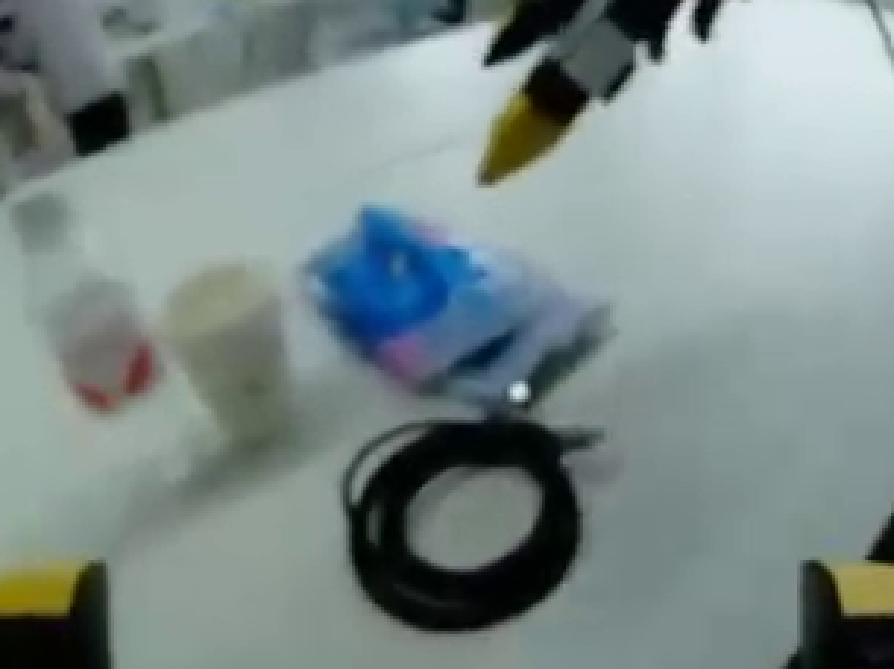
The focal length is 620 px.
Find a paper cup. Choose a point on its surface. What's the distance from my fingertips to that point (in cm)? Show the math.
Where the fingertips would meet: pixel (435, 551), depth ≈ 12.4 cm
Paper cup: pixel (230, 347), depth ≈ 30.0 cm
Ahead = object depth - fingertip depth = 30.0 - 12.4 = 17.6 cm
Right of the fingertips ≈ -10.7 cm
Down from the fingertips ≈ -3.2 cm
Straight-line distance = sqrt(ahead^2 + right^2 + down^2) = sqrt(17.6^2 + (-10.7)^2 + (-3.2)^2) = 20.8 cm
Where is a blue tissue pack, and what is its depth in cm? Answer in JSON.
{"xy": [447, 303], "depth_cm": 35.4}
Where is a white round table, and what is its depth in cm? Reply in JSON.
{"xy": [775, 268], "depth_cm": 40.7}
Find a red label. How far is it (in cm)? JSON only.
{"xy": [139, 374], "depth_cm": 28.2}
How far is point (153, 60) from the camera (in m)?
2.73
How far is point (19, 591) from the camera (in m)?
0.08
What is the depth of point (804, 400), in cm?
30.1
